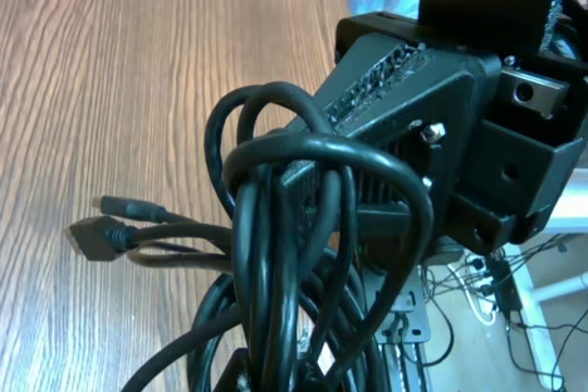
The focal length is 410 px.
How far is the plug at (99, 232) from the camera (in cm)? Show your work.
Physical size ≈ 1.5 cm
Endpoints: (99, 216), (99, 260)
Apparent size = 260 - 216 = 44 px
Depth = focal length * physical size / apparent size = 410 * 1.5 / 44 = 14.0 cm
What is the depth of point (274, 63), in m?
0.544
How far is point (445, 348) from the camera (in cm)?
142.1
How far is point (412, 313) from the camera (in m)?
0.418
